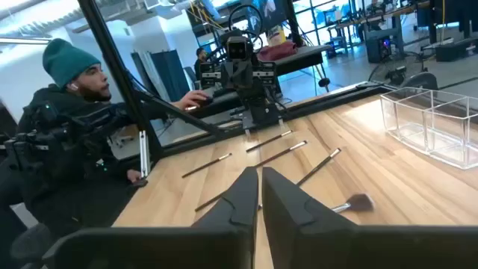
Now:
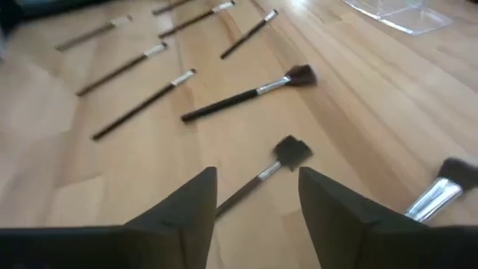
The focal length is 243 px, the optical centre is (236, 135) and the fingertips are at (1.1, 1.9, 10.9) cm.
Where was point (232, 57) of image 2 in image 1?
[305, 186]
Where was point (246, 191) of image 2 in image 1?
out of view
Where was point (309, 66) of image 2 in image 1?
[366, 195]
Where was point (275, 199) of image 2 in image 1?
out of view
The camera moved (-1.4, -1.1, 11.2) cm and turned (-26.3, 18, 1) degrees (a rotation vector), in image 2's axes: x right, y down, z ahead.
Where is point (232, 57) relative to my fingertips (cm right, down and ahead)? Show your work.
In image 1: (305, 186)
Lens distortion: small
Without the rotation = (305, 186) rotated by (26.3, -18, -1) degrees = (226, 71)
Shift in y = 71 - 57 = 14 px
Pixels from centre = 71 - 135 = -64 px
Depth = (focal length · move down - pixels from centre · move ahead) / shift = (243 · (-1.1) - (-64) · 11.2) / 14 = (-267.3 - (-716.8)) / 14 = 449.5 / 14 = 32.1 cm
Right of the camera = (x - centre x) · depth / focal length = (232 - 236) · 32.1 / 243 = -0.5 cm
Down from the camera = (y - centre y) · depth / focal length = (57 - 135) · 32.1 / 243 = -10.3 cm
Offset = (right, down, depth) - fingertips = (-0.5, -10.3, 32.1) - (1.1, 1.9, 10.9) = (-1.6, -12.2, 21.2) cm
Would closing now pinch that exact spot? no
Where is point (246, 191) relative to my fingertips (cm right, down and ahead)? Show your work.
In image 1: out of view, so can't triangulate
Depth ≈ 18.9 cm
Right of the camera = (x - centre x) · depth / focal length = (246 - 236) · 18.9 / 243 = 0.8 cm
Down from the camera = (y - centre y) · depth / focal length = (191 - 135) · 18.9 / 243 = 4.4 cm
Offset = (right, down, depth) - fingertips = (0.8, 4.4, 18.9) - (1.1, 1.9, 10.9) = (-0.3, 2.5, 8.0) cm
Would closing now pinch that exact spot? no
